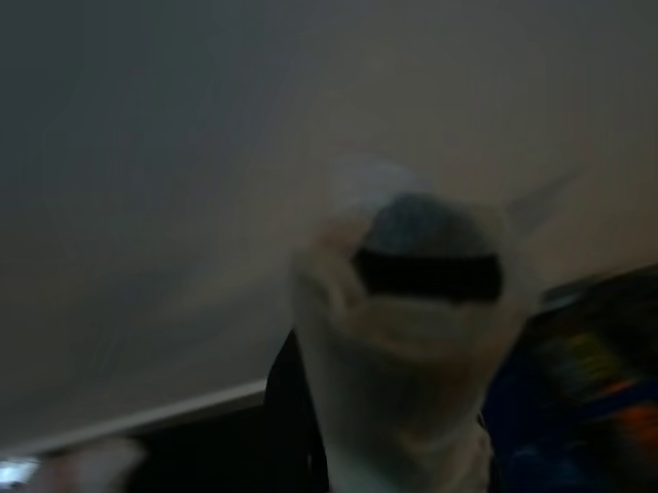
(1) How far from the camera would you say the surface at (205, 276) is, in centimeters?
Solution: 31.8 centimeters.
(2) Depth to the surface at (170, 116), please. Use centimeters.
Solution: 20.4 centimeters.
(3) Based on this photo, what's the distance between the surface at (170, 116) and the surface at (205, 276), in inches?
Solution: 5.7 inches.
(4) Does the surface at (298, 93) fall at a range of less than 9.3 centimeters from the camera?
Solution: No.
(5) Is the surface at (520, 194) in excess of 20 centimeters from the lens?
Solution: Yes.
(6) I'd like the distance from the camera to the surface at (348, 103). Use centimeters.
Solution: 22.8 centimeters.
